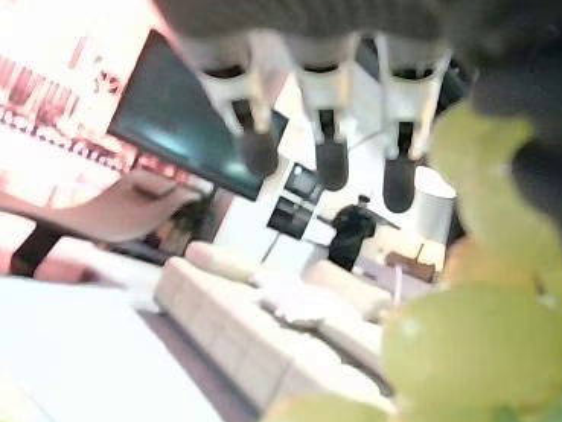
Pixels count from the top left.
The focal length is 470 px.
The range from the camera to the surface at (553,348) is 2.8 in.
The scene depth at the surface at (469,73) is 2.6 in.
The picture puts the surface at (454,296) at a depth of 3.2 in.
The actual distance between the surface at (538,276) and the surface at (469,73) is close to 1.6 in.
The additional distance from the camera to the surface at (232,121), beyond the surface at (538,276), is 3.1 in.
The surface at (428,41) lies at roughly 4.0 in from the camera.
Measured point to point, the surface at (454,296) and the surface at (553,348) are 0.7 in apart.
